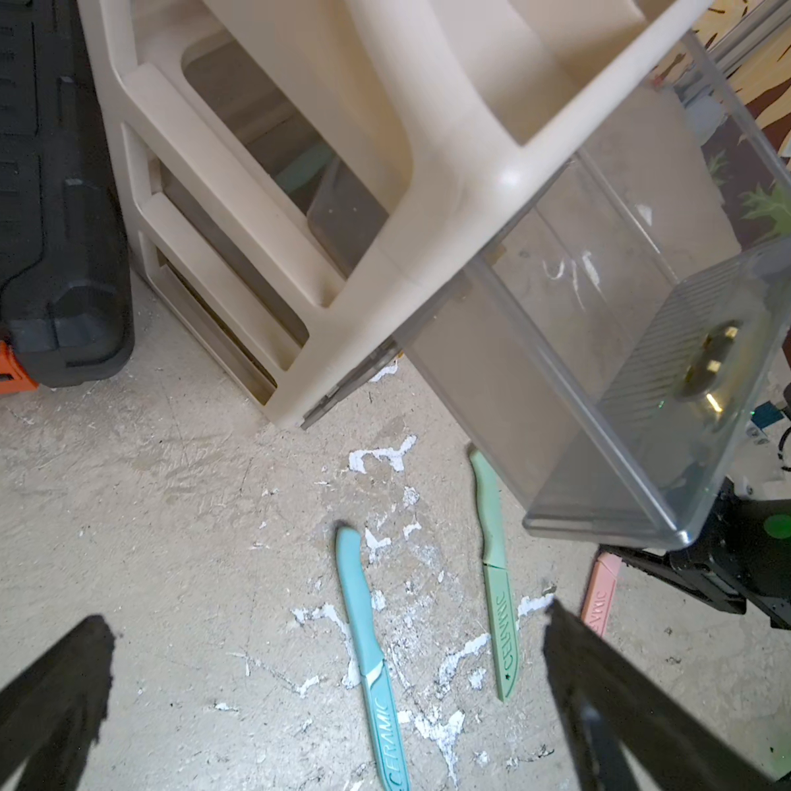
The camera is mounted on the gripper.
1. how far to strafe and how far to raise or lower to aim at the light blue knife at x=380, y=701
3.0 cm to the right / 21.6 cm down
